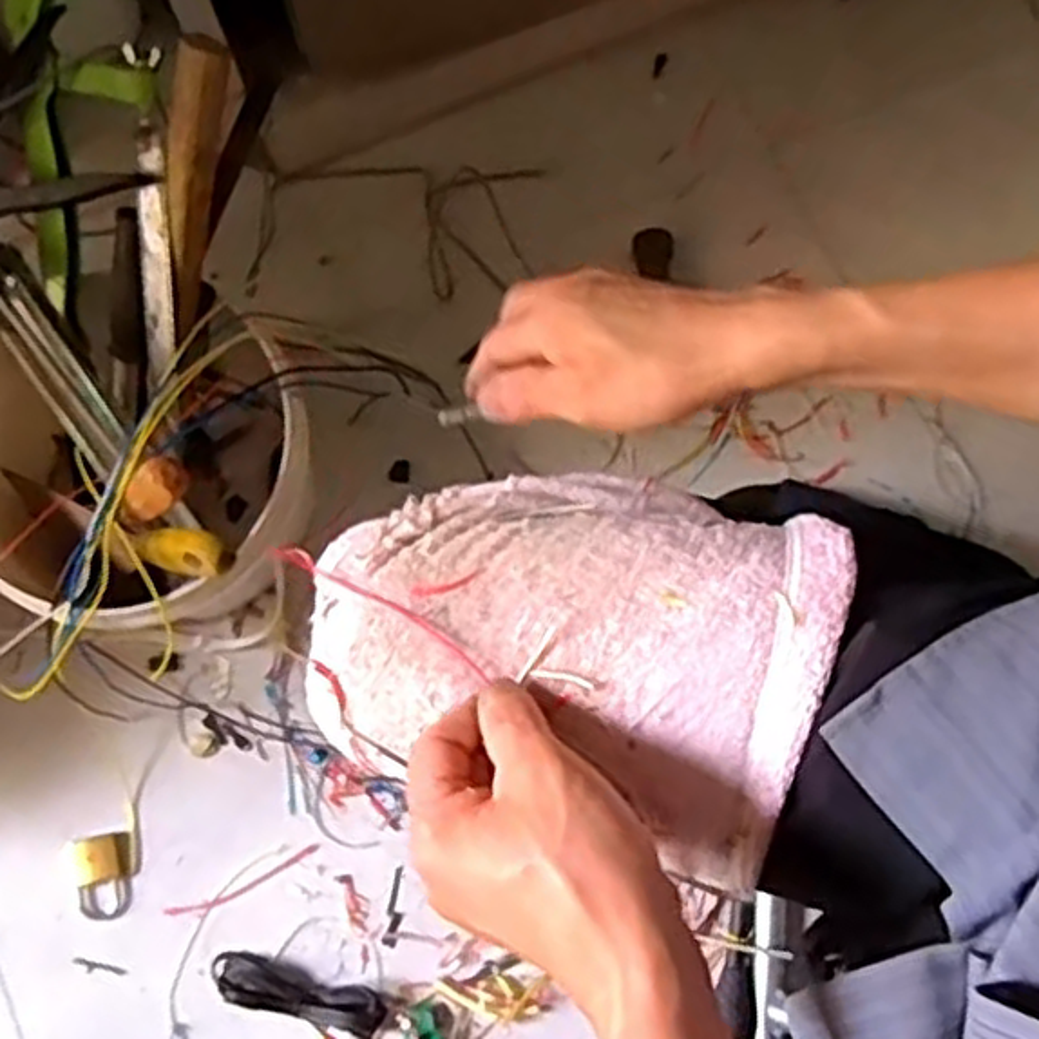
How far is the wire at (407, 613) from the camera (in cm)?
48.9
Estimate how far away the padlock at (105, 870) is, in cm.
78.9
